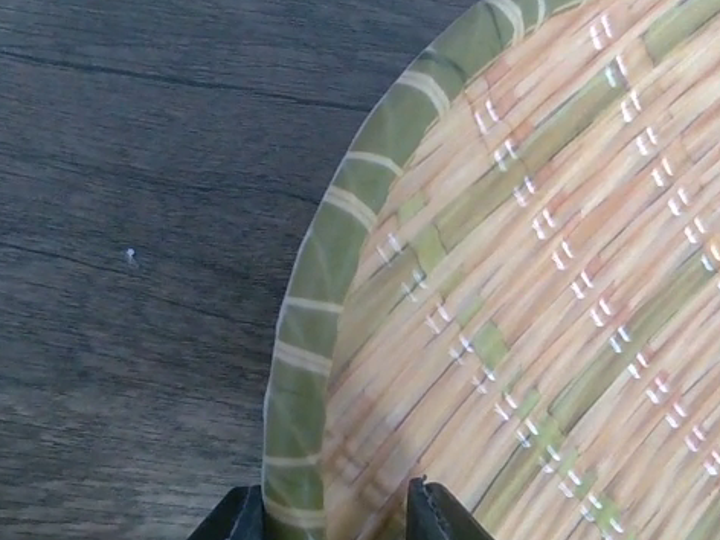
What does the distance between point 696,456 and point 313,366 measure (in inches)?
4.46

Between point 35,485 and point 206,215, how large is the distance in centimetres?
6.9

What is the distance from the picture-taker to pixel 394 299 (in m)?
0.108

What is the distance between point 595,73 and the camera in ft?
0.396

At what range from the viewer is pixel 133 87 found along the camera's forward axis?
13.4cm

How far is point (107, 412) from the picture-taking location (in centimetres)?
12.6

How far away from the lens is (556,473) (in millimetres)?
128

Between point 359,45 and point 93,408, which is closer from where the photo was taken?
point 93,408

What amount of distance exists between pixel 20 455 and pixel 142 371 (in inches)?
1.20

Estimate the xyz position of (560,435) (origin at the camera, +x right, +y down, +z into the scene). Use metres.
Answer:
(0.043, 0.036, 0.129)

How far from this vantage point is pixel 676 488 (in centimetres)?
14.1

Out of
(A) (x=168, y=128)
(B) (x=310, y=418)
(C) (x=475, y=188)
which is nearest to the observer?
(B) (x=310, y=418)

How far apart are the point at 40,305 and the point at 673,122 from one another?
0.143 metres

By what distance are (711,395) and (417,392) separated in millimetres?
82

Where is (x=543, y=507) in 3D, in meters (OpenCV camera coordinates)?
(0.039, 0.050, 0.126)

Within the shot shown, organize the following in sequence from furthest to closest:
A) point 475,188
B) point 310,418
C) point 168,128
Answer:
point 168,128, point 475,188, point 310,418

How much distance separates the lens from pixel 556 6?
101 millimetres

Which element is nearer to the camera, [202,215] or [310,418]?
[310,418]

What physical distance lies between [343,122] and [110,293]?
0.220 ft

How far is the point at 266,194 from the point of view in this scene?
0.456 feet

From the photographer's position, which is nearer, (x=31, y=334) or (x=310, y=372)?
(x=310, y=372)

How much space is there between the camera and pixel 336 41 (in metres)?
0.146

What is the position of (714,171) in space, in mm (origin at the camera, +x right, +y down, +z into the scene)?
(81, -22, 141)
